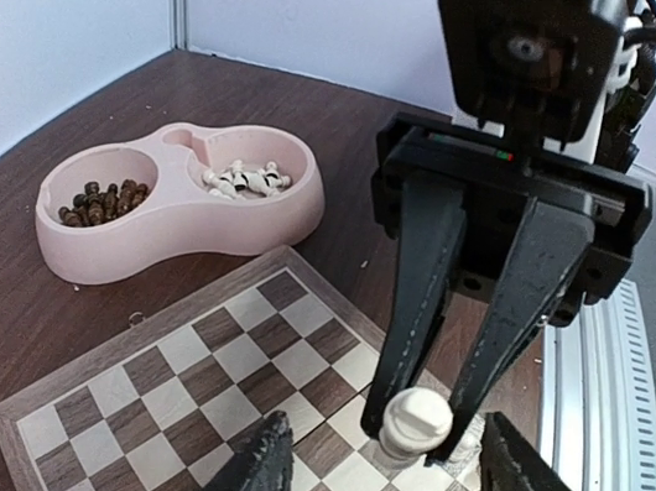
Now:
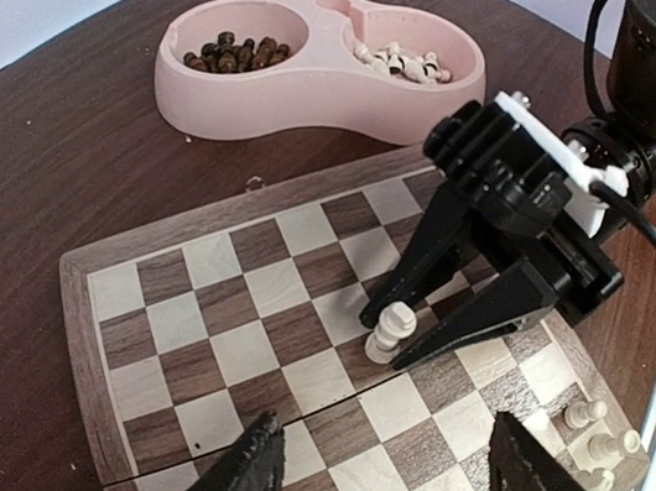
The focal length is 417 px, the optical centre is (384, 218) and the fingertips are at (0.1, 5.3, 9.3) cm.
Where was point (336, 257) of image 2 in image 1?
[212, 368]
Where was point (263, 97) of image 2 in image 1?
[131, 238]
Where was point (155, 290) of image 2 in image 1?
[74, 424]
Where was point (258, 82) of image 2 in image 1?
[124, 226]
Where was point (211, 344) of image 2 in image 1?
[127, 460]
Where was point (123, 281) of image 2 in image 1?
[46, 422]
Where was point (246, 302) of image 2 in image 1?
[148, 420]
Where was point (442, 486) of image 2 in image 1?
out of view
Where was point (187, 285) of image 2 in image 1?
[98, 415]
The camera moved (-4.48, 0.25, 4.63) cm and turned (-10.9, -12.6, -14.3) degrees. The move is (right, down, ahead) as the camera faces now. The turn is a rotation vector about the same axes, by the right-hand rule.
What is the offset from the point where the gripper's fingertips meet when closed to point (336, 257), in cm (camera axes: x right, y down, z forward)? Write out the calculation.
In image 1: (212, 368)
Lens distortion: too large to triangulate
Depth ≈ 24.6 cm
Right of the camera = (x - centre x) · depth / focal length = (336 - 384) · 24.6 / 417 = -2.8 cm
Down from the camera = (y - centre y) · depth / focal length = (257 - 218) · 24.6 / 417 = 2.3 cm
From the fingertips = (right, down, depth) - fingertips = (-2.8, 2.3, 24.6) - (0.1, 5.3, 9.3) = (-2.9, -3.0, 15.3) cm
If I closed now, would that point be between the fingertips? no
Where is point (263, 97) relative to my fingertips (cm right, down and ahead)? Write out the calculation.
In image 1: (131, 238)
Lens distortion: too large to triangulate
Depth ≈ 29.9 cm
Right of the camera ≈ -9.2 cm
Down from the camera ≈ -9.2 cm
From the fingertips = (right, down, depth) - fingertips = (-9.2, -9.2, 29.9) - (0.1, 5.3, 9.3) = (-9.3, -14.5, 20.6) cm
If I closed now, would that point be between the fingertips? no
